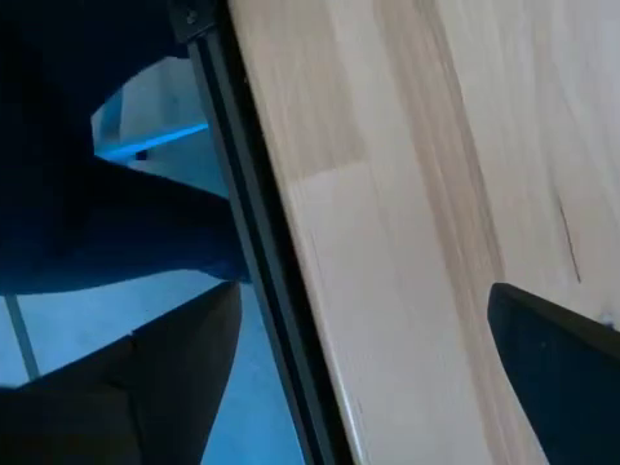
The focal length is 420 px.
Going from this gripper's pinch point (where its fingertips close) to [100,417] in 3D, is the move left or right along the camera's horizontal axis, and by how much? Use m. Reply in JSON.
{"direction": "left", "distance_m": 0.042}

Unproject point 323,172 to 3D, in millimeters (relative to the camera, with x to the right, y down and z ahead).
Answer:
(7, -29, 205)

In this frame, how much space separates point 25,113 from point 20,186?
0.062 metres

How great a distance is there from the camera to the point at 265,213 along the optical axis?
0.709 ft

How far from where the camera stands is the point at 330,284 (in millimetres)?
214

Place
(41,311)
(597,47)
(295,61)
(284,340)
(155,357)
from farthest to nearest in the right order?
(41,311) → (284,340) → (295,61) → (597,47) → (155,357)

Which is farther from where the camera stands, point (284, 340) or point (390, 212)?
point (284, 340)

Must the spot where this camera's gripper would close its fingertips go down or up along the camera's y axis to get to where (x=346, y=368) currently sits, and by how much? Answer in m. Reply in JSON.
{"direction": "down", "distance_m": 0.053}

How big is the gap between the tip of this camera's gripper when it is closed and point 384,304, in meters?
0.099

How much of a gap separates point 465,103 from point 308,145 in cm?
7.5

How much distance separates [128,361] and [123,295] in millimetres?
1350

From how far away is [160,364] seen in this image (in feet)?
0.221

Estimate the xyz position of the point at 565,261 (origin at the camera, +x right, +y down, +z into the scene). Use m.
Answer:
(0.106, 0.012, 0.168)

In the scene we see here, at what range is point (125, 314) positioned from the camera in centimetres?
130.6

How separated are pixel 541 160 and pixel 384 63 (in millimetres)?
79

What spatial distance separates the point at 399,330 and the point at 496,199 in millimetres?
76

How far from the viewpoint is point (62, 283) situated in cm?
44.1

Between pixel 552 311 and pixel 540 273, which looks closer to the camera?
pixel 552 311

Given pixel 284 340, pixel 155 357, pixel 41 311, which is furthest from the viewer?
pixel 41 311

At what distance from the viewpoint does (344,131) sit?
0.649 ft

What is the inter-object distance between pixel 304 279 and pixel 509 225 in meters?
0.103

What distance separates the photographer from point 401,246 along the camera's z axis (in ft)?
0.641

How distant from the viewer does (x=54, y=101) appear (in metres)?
0.385

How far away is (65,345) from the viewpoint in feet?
4.739

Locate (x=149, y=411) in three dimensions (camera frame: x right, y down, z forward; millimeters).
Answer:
(-24, 27, 64)

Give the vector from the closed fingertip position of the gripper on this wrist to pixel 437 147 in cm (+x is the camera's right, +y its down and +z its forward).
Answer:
(4.0, -5.5, 7.3)

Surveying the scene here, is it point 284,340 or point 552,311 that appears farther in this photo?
point 284,340
